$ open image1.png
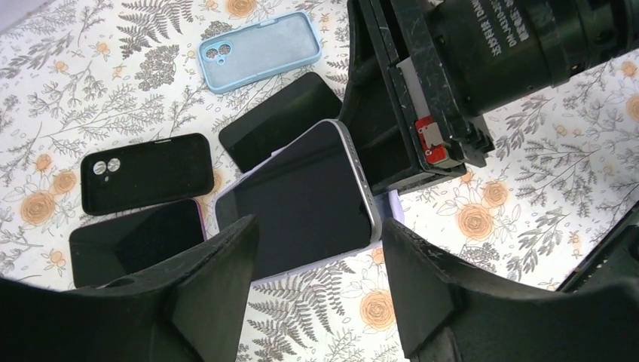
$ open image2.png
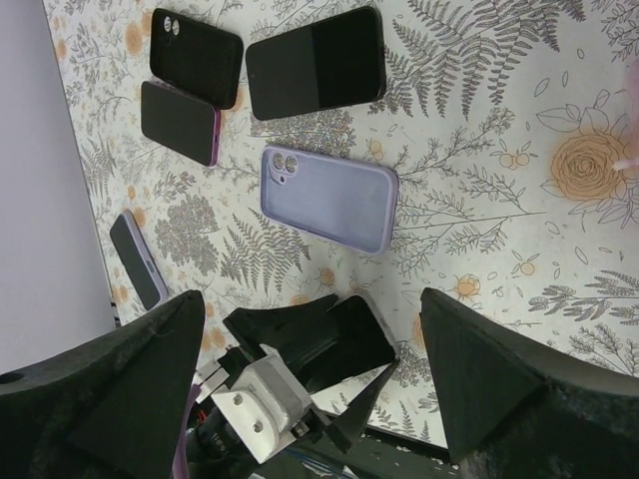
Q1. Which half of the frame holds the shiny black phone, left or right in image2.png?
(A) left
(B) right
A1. (A) left

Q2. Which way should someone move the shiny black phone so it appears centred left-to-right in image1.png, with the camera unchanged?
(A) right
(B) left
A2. (A) right

